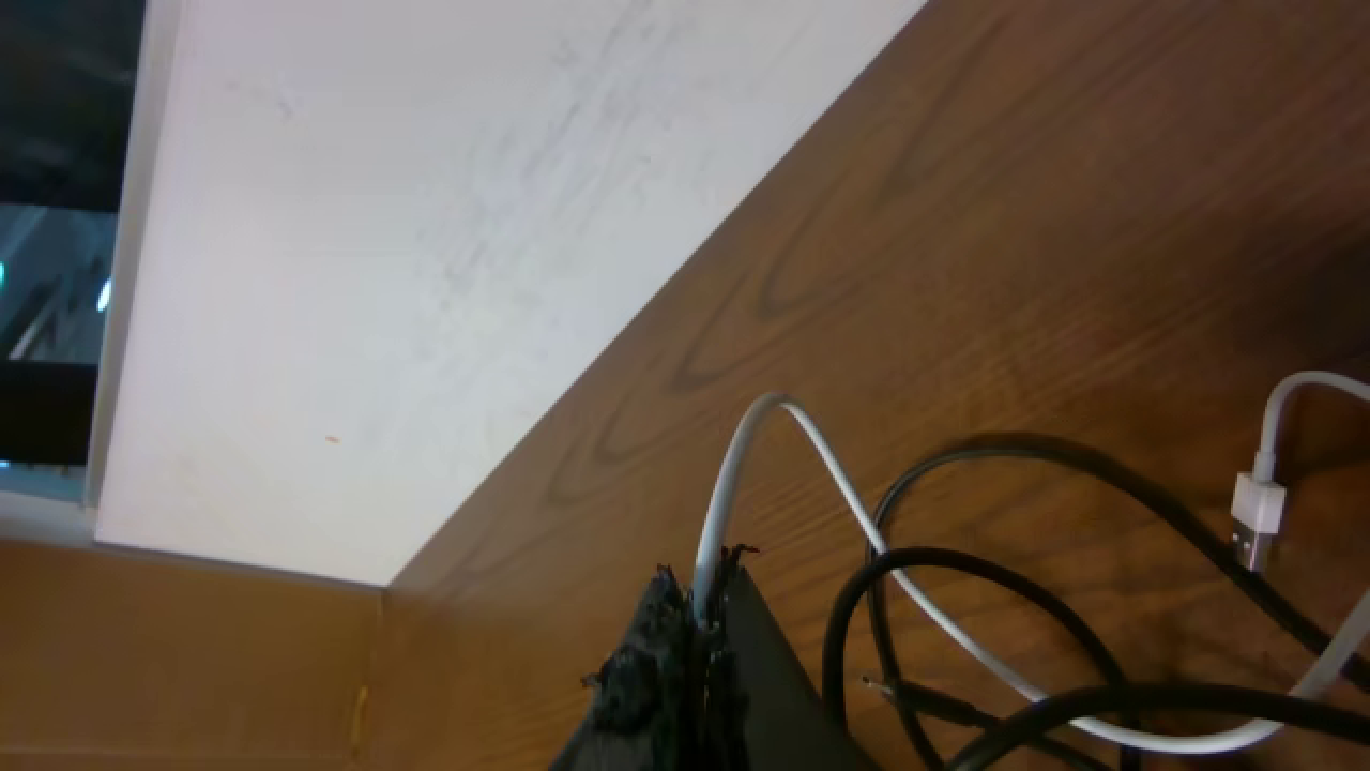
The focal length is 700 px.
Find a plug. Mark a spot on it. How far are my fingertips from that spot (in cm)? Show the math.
Where the fingertips would meet: pixel (677, 636), depth ≈ 9.5 cm
Plug: pixel (1257, 495), depth ≈ 20.0 cm
Ahead = object depth - fingertip depth = 20.0 - 9.5 = 10.5 cm
Right of the fingertips ≈ 16.8 cm
Down from the fingertips ≈ -0.2 cm
Straight-line distance = √(ahead² + right² + down²) = √(10.5² + 16.8² + (-0.2)²) = 19.8 cm
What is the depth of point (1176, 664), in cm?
20.8
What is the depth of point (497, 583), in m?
0.659
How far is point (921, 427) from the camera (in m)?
0.315
